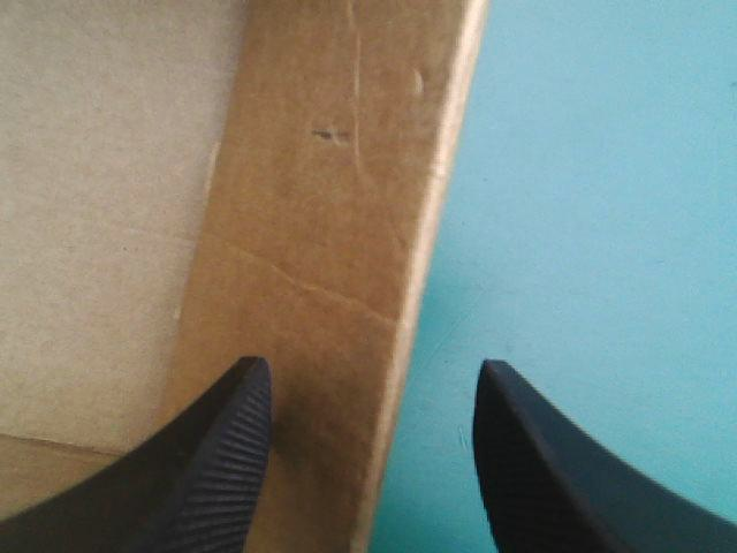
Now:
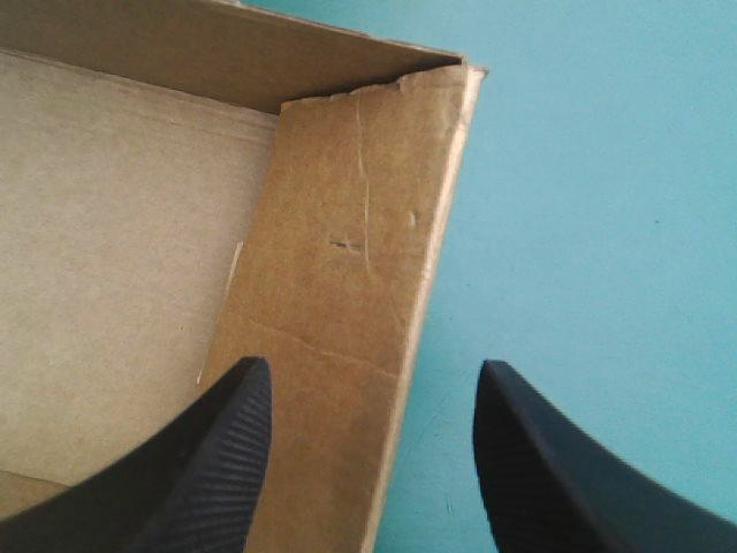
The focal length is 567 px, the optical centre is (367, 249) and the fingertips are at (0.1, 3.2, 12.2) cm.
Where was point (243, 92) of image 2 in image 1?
out of view
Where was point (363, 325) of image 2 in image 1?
[351, 248]
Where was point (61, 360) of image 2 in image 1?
out of view
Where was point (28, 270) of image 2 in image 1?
out of view
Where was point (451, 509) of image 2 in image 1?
[464, 441]
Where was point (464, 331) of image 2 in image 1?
[481, 238]
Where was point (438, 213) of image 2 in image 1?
[457, 67]
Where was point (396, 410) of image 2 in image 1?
[395, 369]
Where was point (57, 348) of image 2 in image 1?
out of view
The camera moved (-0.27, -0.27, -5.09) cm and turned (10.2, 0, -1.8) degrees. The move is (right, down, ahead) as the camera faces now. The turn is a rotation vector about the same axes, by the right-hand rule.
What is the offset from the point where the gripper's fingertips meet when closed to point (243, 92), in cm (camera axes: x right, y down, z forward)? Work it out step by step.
Same point in image 1: out of view, so can't triangulate
Depth: about 23.7 cm
Right of the camera = (x - centre x) * depth / focal length = (243 - 367) * 23.7 / 567 = -5.2 cm
Down from the camera = (y - centre y) * depth / focal length = (92 - 249) * 23.7 / 567 = -6.6 cm
Offset = (right, down, depth) - fingertips = (-5.2, -6.6, 23.7) - (0.1, 3.2, 12.2) = (-5.3, -9.8, 11.5) cm
Is that point where the fingertips would close? no
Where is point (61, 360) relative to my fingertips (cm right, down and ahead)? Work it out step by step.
Same point in image 1: out of view, so can't triangulate
Depth: about 24.7 cm
Right of the camera: about -13.1 cm
Down from the camera: about 4.7 cm
Offset = (right, down, depth) - fingertips = (-13.1, 4.7, 24.7) - (0.1, 3.2, 12.2) = (-13.2, 1.5, 12.5) cm
Is that point where the fingertips would close? no
